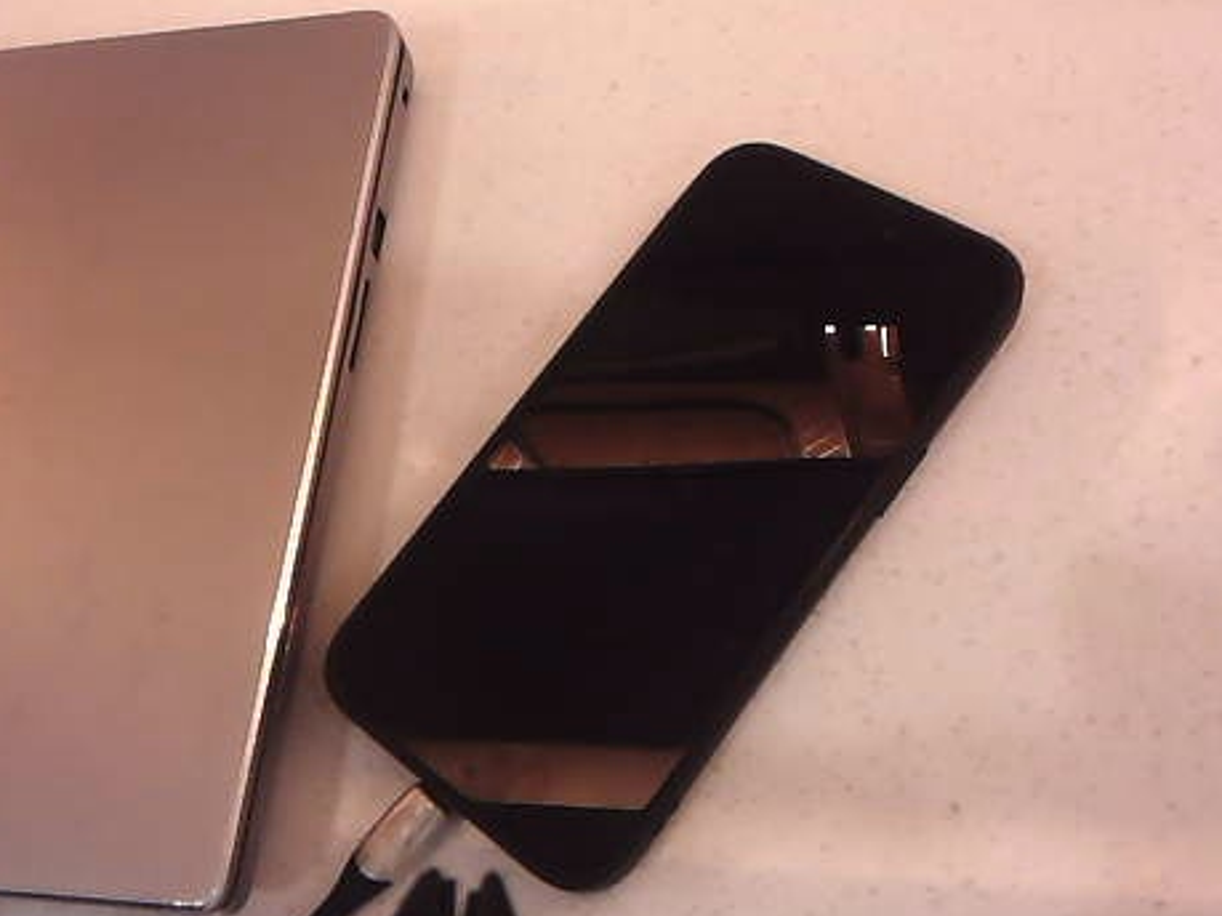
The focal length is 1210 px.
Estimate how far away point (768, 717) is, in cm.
24.2
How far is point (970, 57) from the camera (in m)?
0.301
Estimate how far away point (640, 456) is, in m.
0.263
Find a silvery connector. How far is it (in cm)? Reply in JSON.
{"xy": [400, 832], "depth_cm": 24.4}
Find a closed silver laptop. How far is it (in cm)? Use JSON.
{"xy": [6, 430], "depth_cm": 29.0}
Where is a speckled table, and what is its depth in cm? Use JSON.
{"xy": [1151, 698], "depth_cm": 22.8}
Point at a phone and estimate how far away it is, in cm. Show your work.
Location: (685, 512)
Opposite edges: (444, 805), (895, 198)
Span in the image = sqrt((895 - 444)^2 + (805 - 198)^2) = 756 px
Real span: about 16.4 cm
Depth = focal length * real span / span in the image = 1210 * 16.4 / 756 = 26.2 cm
